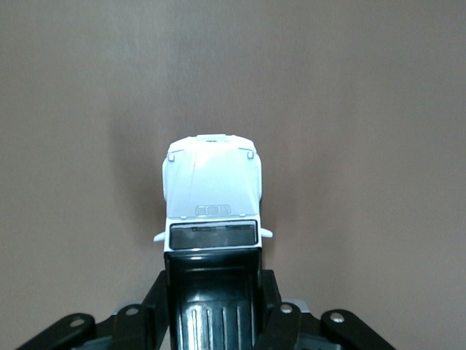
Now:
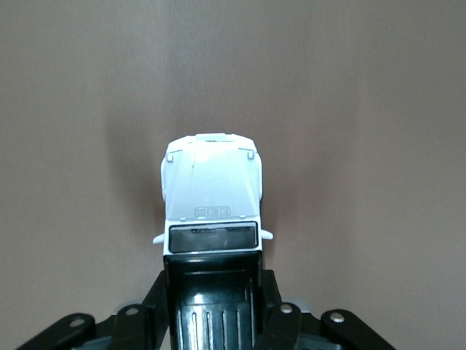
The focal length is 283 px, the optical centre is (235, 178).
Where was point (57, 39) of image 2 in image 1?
[89, 205]
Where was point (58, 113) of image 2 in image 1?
[87, 268]
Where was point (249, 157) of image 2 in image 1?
moved
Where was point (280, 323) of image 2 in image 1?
on the gripper
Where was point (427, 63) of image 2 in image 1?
[424, 215]
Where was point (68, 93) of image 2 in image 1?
[97, 251]
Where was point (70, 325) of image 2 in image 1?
on the gripper
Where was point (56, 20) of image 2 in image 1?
[90, 189]
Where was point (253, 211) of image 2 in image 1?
moved
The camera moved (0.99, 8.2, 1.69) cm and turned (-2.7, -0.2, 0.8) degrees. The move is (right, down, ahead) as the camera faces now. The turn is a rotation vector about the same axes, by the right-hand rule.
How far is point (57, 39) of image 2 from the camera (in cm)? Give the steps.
Match in image 1: (89, 205)
Lens distortion: small
With the camera's turn undone = (89, 205) rotated by (2.7, 0.2, -0.8) degrees = (91, 194)
Parallax in y = 194 - 39 = 155 px
Pixels from centre = 194 - 178 = 16 px
Depth = (focal length * move down - pixels from centre * move ahead) / parallax = (283 * 8.2 - 16 * 1.69) / 155 = (2320.6 - 27.04) / 155 = 2293.56 / 155 = 14.8 cm
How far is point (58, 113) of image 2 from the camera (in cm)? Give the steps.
Match in image 1: (87, 268)
Lens distortion: small
With the camera's turn undone = (87, 268) rotated by (2.7, 0.2, -0.8) degrees = (91, 255)
Parallax in y = 255 - 113 = 142 px
Pixels from centre = 255 - 178 = 77 px
Depth = (focal length * move down - pixels from centre * move ahead) / parallax = (283 * 8.2 - 77 * 1.69) / 142 = (2320.6 - 130.13) / 142 = 2190.47 / 142 = 15.4 cm
